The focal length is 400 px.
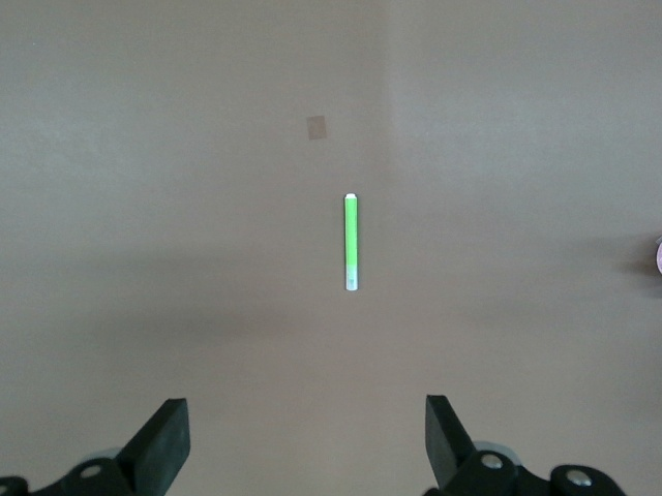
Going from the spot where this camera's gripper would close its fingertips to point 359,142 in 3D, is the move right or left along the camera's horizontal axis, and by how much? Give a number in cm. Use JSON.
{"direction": "right", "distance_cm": 4.4}

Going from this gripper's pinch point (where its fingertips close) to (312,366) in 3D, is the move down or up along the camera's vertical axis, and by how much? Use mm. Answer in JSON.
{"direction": "down", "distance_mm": 103}

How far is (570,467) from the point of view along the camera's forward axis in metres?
0.098

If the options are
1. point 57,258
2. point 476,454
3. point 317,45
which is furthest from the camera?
point 57,258

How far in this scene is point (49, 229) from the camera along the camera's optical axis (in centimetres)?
54.0

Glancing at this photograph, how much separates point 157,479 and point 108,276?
0.502 m

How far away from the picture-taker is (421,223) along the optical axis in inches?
21.76

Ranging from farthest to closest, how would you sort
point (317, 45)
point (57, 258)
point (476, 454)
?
point (57, 258), point (317, 45), point (476, 454)

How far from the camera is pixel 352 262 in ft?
1.817

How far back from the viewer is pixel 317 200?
0.544 metres

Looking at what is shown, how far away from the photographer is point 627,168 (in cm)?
54.7

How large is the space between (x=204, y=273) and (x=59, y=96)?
0.293 m

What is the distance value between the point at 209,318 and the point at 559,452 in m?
0.568

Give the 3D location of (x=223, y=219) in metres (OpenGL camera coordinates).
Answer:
(-0.150, 0.045, -0.545)

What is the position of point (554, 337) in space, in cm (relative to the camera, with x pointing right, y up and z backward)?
(32.4, -12.5, -58.4)

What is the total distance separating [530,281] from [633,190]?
0.188m

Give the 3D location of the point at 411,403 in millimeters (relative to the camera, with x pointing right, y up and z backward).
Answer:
(114, -225, -594)

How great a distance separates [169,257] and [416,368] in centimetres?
38.5

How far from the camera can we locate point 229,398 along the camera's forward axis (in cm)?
58.5

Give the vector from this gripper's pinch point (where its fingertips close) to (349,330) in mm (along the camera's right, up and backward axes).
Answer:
(32, -49, -410)

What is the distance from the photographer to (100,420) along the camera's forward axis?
58.5 cm

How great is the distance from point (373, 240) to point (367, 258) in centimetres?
2.7

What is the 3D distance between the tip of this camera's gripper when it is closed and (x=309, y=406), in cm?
45.8

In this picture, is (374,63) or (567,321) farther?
(567,321)

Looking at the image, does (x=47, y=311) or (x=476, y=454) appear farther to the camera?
(x=47, y=311)

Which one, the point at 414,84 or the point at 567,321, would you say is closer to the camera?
the point at 414,84

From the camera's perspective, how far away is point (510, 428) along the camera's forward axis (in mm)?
605
